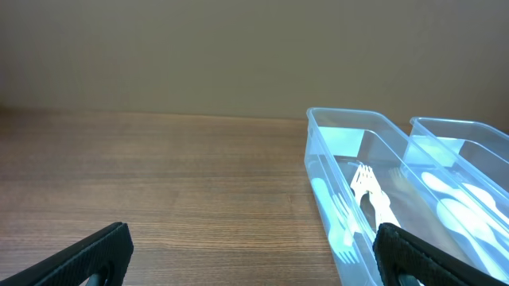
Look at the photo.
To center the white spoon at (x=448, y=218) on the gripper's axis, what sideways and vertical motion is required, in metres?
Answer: 0.274 m right, 0.182 m down
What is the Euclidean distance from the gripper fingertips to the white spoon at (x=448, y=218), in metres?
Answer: 0.389 m
